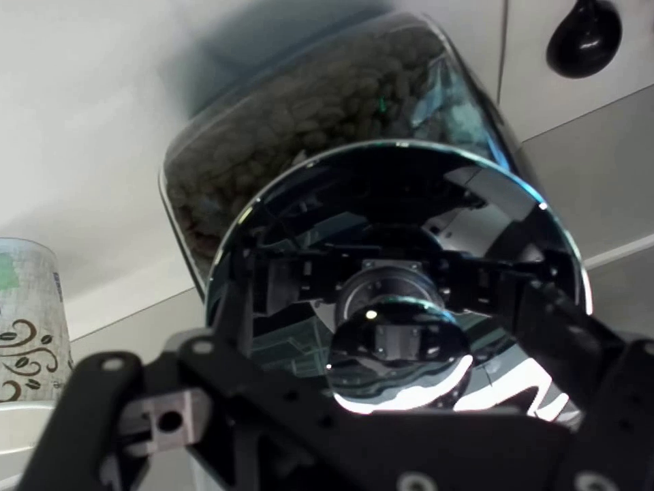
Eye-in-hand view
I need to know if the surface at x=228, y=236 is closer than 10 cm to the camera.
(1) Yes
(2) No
(2)

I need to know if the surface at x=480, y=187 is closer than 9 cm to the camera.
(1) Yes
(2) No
(2)

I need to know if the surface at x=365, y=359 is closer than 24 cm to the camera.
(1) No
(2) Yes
(2)

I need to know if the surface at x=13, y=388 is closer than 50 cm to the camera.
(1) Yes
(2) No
(1)

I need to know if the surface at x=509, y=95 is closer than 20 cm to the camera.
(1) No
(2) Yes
(1)

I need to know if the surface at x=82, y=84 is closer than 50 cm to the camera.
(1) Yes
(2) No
(1)

